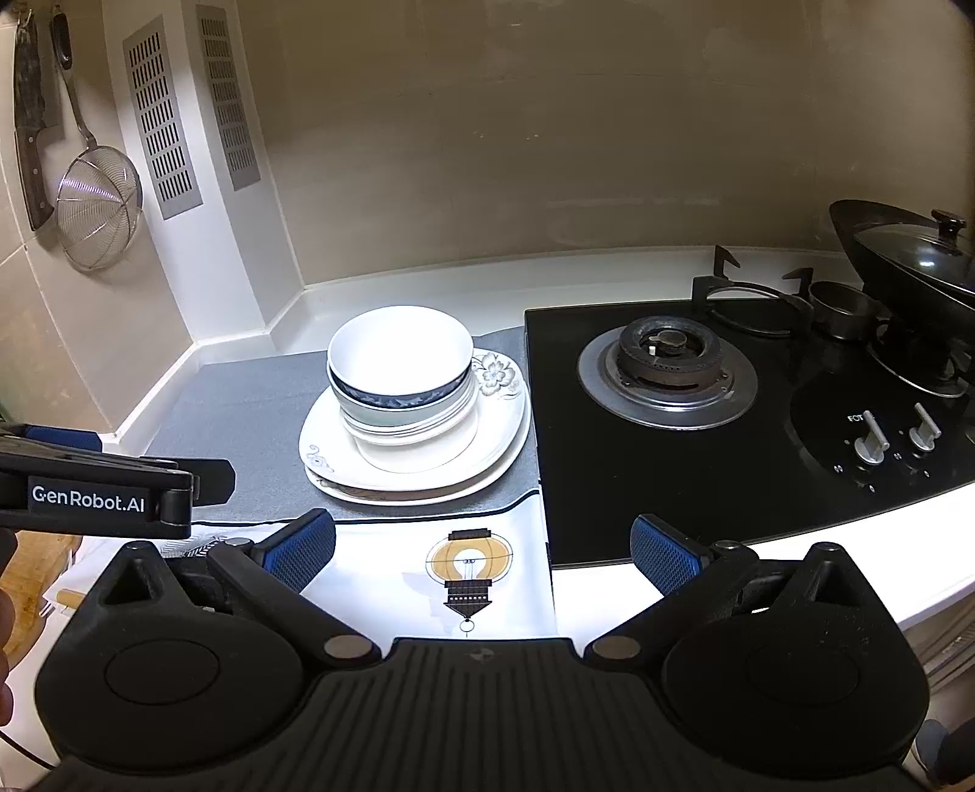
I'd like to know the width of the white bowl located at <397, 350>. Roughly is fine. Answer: Roughly 4 inches
